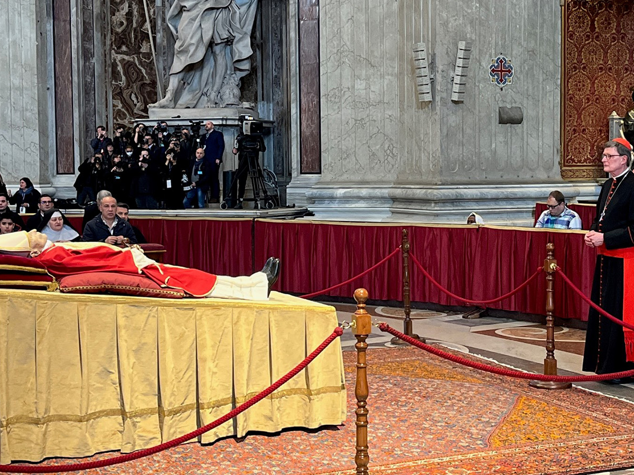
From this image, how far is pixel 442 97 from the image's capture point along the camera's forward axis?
1400 cm

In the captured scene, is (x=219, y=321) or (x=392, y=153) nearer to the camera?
(x=219, y=321)

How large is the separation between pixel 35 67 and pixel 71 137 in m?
1.33

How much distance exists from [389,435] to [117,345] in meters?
1.65

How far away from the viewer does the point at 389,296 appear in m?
11.8

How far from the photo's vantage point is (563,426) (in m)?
6.26

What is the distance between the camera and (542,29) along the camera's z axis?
47.7 feet

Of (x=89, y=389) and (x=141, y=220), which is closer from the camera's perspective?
(x=89, y=389)

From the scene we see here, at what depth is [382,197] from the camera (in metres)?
14.9

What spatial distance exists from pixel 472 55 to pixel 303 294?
4.59 metres

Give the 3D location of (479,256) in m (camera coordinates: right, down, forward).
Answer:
(1.70, 0.20, 10.92)

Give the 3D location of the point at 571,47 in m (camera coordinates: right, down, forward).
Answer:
(3.72, -2.77, 15.18)

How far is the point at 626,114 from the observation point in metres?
15.5

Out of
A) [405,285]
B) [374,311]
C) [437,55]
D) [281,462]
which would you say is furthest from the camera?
[437,55]

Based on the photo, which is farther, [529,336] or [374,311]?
[374,311]

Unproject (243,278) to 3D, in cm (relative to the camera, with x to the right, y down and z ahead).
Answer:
(-45, 25, 645)

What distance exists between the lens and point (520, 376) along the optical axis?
19.2 ft

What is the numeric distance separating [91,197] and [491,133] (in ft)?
21.5

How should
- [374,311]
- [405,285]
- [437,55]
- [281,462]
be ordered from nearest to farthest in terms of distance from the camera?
[281,462] → [405,285] → [374,311] → [437,55]

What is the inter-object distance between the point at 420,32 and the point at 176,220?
4172mm

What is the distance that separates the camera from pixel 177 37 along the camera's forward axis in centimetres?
1775

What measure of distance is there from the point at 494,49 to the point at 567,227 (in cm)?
434

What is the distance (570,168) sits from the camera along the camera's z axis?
50.2ft
